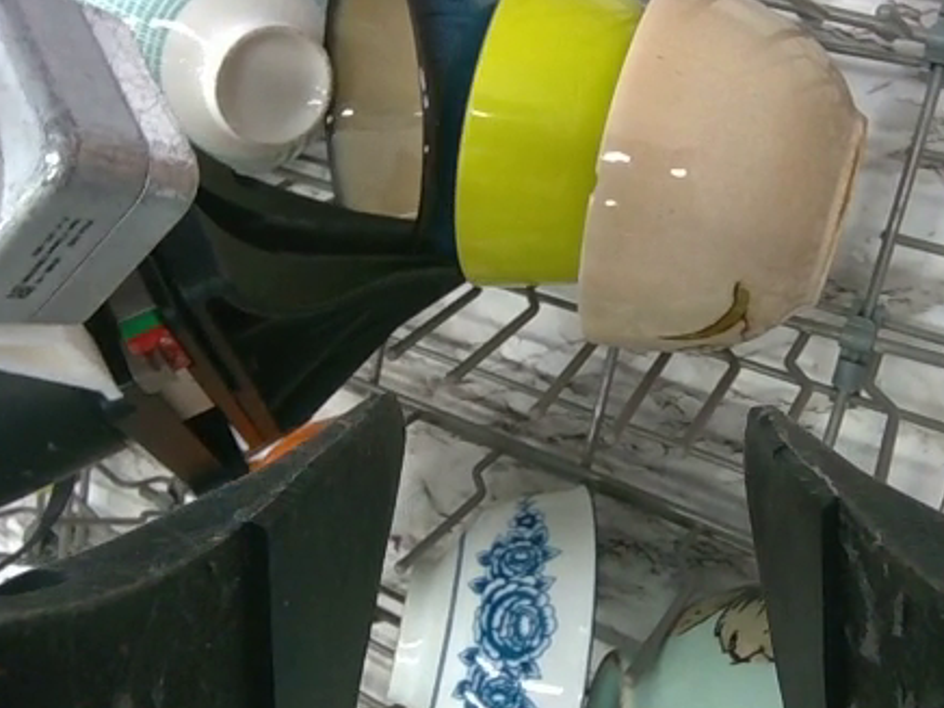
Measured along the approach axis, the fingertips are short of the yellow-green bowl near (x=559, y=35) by 139 mm.
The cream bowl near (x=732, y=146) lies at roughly 215 mm from the camera.
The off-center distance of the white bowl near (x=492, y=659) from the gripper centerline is 27 mm left.
